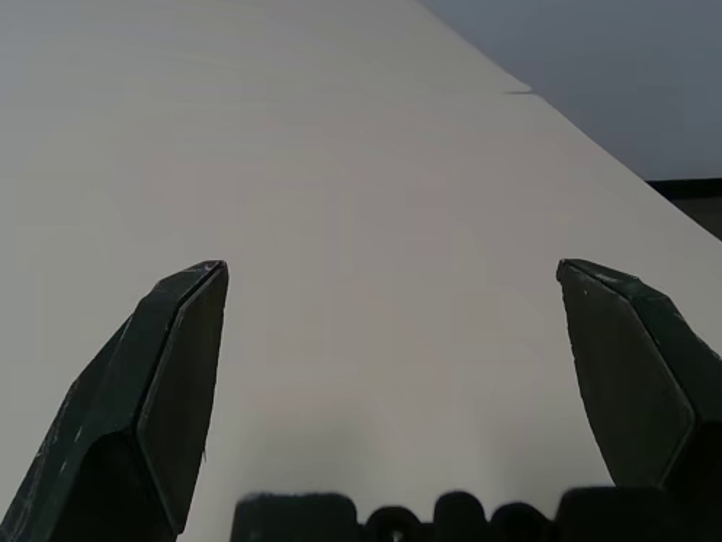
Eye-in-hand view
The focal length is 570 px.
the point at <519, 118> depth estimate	0.41m
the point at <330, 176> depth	0.32m
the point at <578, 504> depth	0.06m
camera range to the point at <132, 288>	0.23m
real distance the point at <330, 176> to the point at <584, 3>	0.90m
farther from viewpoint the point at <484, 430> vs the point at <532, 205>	The point at <532, 205>
